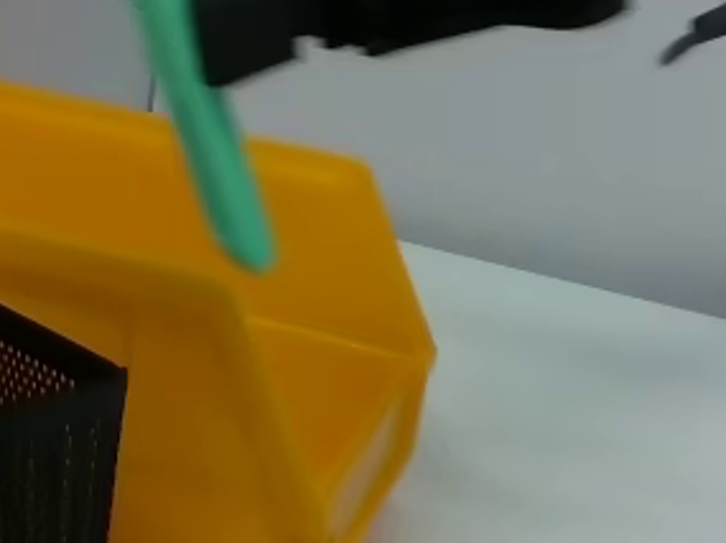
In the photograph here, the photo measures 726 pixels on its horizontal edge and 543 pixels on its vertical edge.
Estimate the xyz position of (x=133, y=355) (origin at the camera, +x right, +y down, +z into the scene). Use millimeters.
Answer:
(-59, 22, 397)

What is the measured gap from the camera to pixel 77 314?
39.8cm

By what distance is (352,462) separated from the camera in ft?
1.44

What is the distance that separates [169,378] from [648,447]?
0.29 m

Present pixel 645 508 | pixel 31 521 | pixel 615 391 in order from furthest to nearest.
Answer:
pixel 615 391 > pixel 645 508 > pixel 31 521

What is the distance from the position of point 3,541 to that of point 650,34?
56.1 cm

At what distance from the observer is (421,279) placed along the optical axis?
781 millimetres

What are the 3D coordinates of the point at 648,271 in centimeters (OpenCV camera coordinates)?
(15.3, 0.0, 84.9)

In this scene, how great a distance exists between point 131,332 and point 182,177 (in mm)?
130

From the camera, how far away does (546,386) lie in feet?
2.20

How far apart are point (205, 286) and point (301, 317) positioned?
0.14 metres

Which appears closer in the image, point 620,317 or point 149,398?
point 149,398

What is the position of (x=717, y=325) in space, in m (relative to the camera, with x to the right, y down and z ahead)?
(0.175, 0.027, 0.783)

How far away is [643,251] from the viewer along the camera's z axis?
84.7 centimetres

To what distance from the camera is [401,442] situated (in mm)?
508

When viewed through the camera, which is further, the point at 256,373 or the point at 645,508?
the point at 645,508

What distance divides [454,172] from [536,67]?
72mm

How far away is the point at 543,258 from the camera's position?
2.819 ft

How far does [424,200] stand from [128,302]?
485 millimetres

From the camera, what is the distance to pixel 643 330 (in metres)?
0.76

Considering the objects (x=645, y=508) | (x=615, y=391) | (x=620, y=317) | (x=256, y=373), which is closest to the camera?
(x=256, y=373)

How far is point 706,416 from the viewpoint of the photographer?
0.67 metres

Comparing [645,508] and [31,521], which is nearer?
[31,521]
